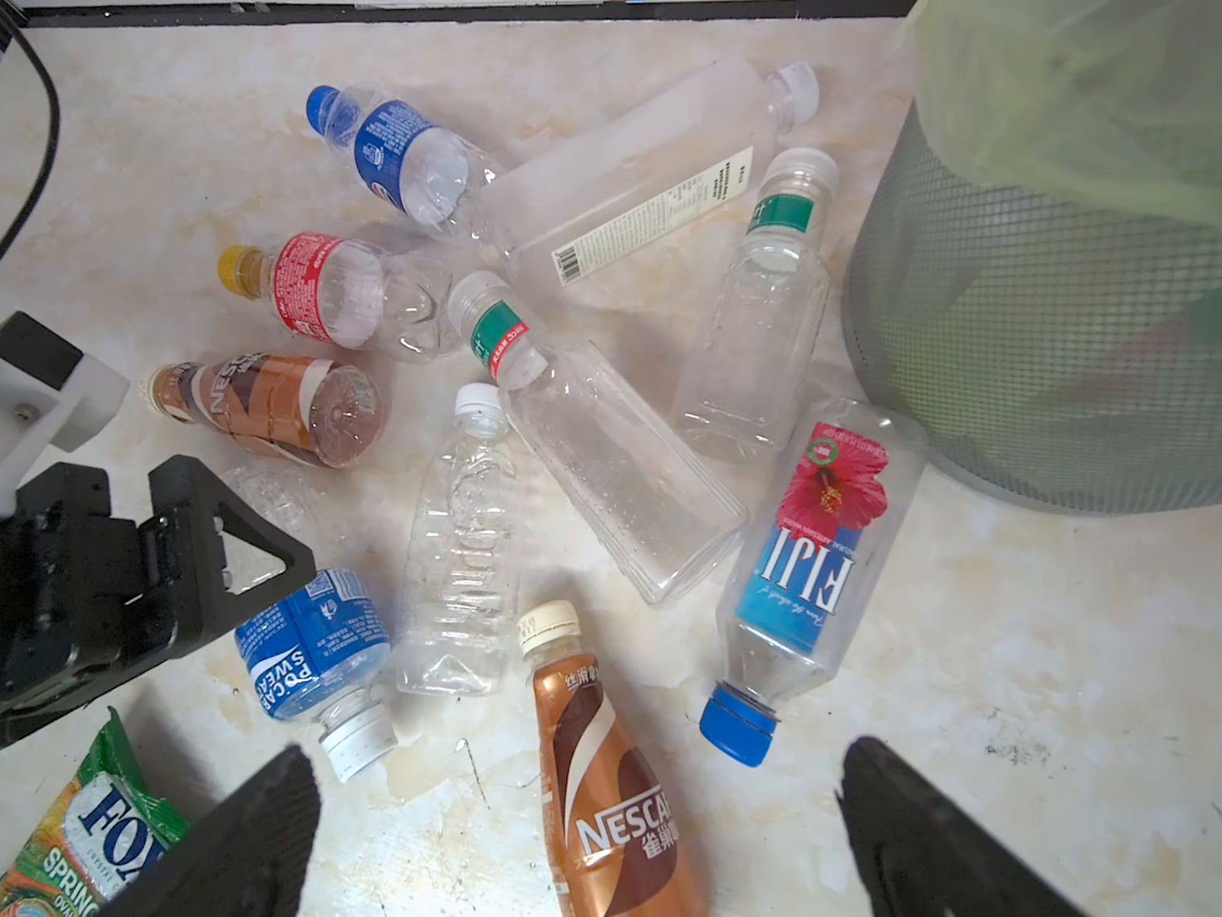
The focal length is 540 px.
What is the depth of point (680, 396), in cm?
27.4
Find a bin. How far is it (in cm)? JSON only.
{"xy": [1083, 337], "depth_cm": 17.0}
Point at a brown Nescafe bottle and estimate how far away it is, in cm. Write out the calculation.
Position in the image: (614, 823)
Opposite edges: (544, 812), (658, 779)
Size in the image = √((658 − 544)² + (812 − 779)²) = 119 px
Physical size ≈ 5.2 cm
Depth = focal length × physical size / size in the image = 540 × 5.2 / 119 = 23.6 cm
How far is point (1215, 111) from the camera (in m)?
0.095
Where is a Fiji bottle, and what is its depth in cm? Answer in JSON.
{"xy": [806, 545], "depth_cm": 24.0}
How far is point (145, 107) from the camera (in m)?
0.459
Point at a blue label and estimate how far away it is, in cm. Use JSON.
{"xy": [310, 641], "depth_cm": 26.0}
